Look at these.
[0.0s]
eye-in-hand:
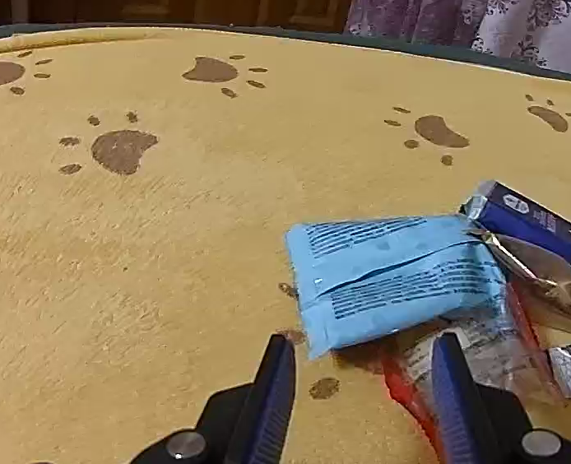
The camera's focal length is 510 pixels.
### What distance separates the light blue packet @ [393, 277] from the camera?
8.3 inches

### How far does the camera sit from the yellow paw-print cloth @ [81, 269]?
8.8 inches

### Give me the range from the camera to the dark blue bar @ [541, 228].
9.9 inches

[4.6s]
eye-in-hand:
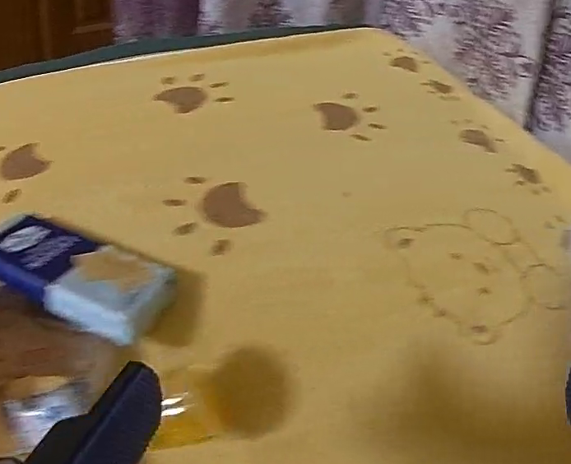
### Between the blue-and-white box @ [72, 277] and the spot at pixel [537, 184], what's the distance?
13.7 inches

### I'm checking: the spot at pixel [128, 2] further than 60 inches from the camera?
no

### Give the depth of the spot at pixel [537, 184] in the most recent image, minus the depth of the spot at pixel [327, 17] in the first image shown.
-32.6 inches

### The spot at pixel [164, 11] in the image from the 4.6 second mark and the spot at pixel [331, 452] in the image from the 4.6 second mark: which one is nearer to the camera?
the spot at pixel [331, 452] in the image from the 4.6 second mark

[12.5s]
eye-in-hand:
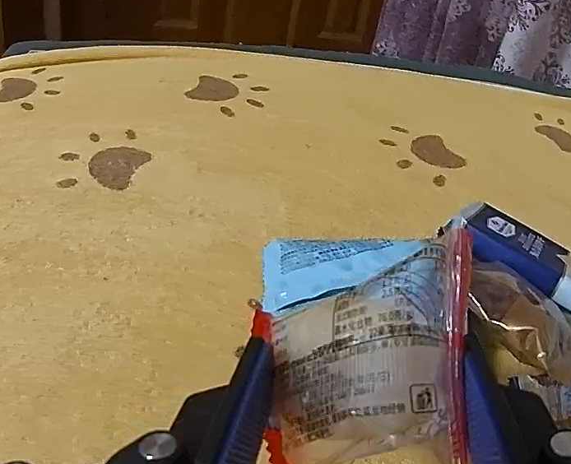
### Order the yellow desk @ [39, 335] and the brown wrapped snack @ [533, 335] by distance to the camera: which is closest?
the brown wrapped snack

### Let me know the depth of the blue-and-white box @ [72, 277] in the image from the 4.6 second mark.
9.6 inches

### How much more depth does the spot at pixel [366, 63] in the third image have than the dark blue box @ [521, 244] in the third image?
8.2 inches

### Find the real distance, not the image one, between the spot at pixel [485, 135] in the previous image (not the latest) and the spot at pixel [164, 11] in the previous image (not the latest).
26.0 inches

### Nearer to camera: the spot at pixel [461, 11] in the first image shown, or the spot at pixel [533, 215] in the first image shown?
the spot at pixel [533, 215] in the first image shown

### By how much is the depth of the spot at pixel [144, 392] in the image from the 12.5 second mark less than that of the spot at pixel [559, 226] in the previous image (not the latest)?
5.6 inches

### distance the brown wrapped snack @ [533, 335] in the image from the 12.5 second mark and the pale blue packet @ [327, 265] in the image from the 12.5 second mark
3.8 inches

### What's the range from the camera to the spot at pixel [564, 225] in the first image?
10.7 inches

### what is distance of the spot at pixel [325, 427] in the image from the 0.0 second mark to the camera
7.3 inches

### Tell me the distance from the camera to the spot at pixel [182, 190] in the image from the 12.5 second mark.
11.6 inches

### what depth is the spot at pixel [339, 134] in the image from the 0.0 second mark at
13.1 inches

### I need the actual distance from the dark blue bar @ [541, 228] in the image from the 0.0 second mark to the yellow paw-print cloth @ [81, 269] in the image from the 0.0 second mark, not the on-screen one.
9.4 inches

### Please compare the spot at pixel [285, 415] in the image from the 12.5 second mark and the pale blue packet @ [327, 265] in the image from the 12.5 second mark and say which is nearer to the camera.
the spot at pixel [285, 415] in the image from the 12.5 second mark

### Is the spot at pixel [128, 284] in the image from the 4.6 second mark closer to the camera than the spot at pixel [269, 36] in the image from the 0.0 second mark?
yes

